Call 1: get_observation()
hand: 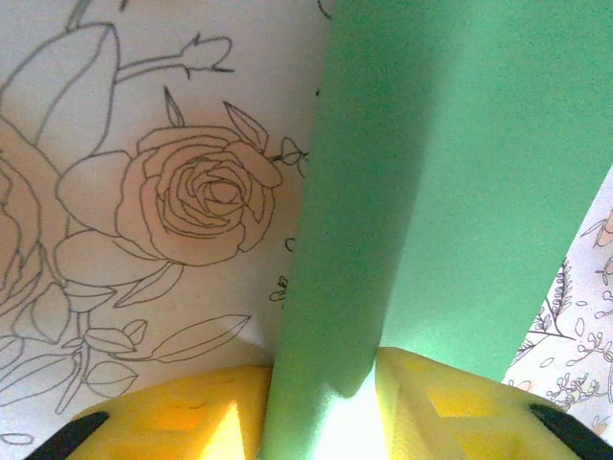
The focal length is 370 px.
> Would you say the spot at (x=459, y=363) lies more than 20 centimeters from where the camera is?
No.
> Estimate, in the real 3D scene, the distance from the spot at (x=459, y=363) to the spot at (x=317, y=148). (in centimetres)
8.4 centimeters.
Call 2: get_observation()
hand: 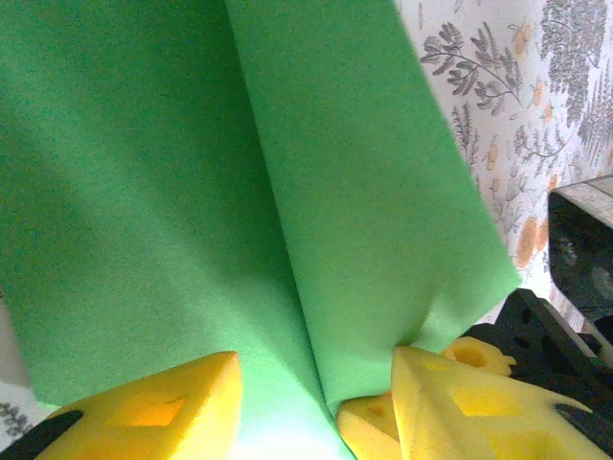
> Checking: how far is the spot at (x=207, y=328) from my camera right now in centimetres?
9.8 centimeters.
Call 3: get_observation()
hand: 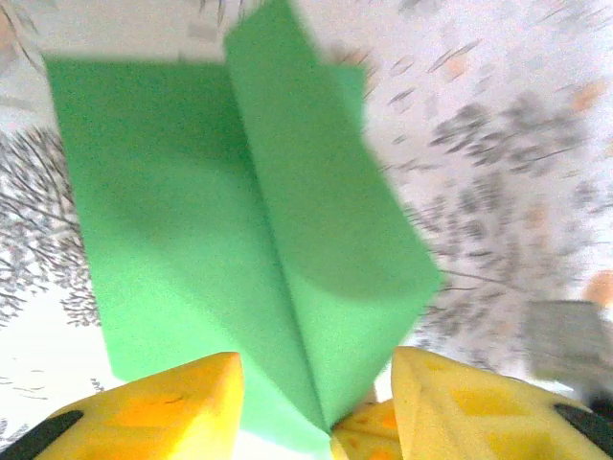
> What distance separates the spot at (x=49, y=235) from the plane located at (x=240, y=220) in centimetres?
5.7 centimeters.
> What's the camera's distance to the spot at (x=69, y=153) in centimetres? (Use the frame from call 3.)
10.5 centimeters.
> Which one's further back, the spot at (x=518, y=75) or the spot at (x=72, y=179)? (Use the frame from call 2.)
The spot at (x=518, y=75).
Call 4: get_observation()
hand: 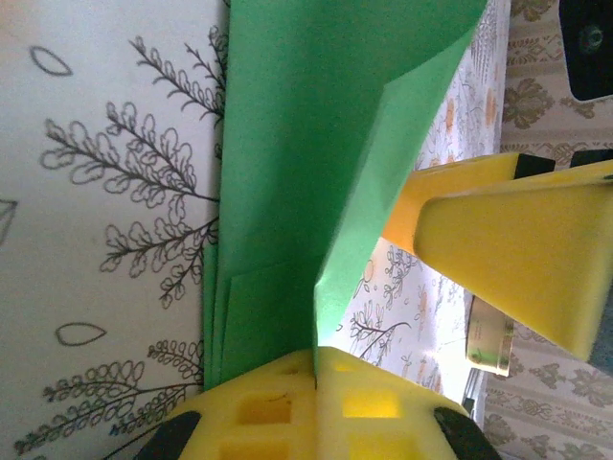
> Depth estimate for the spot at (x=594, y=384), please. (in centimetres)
56.7 centimeters.
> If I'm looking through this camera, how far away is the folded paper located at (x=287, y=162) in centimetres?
8.3 centimeters.
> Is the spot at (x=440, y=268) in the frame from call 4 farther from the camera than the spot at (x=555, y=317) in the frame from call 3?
No.
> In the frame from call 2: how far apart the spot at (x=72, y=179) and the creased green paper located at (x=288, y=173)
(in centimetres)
4.2 centimeters.
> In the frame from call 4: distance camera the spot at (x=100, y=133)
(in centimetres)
5.3 centimeters.
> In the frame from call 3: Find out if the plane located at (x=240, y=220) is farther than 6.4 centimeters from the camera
Yes.
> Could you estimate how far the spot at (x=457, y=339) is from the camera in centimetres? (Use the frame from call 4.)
34.8 centimeters.
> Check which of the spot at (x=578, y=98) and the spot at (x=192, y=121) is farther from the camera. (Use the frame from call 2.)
The spot at (x=578, y=98).
